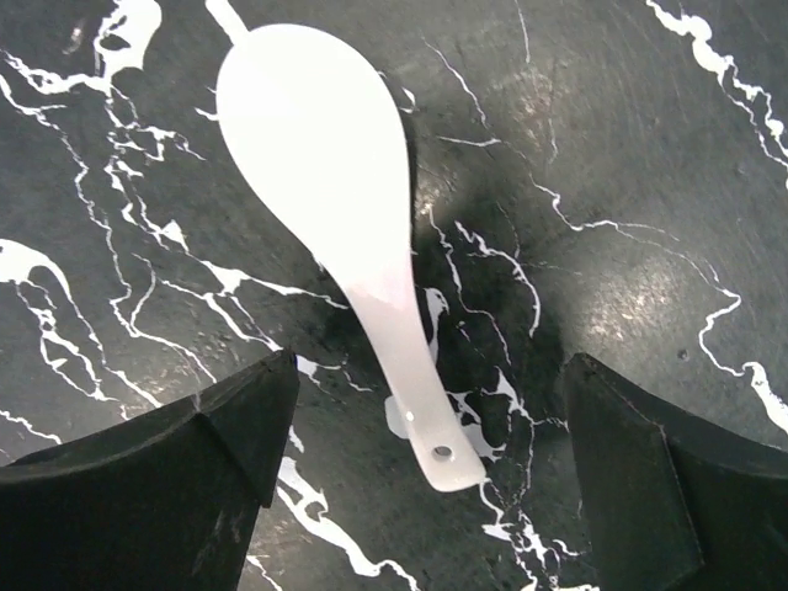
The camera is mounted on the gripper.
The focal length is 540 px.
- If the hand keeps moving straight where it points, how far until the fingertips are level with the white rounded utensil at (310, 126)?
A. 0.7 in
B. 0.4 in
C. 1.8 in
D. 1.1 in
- C
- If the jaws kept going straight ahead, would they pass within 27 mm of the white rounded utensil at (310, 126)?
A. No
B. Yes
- A
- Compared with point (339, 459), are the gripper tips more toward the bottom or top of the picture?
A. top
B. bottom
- A
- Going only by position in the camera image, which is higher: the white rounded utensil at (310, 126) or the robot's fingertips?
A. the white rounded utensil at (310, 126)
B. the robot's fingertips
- A
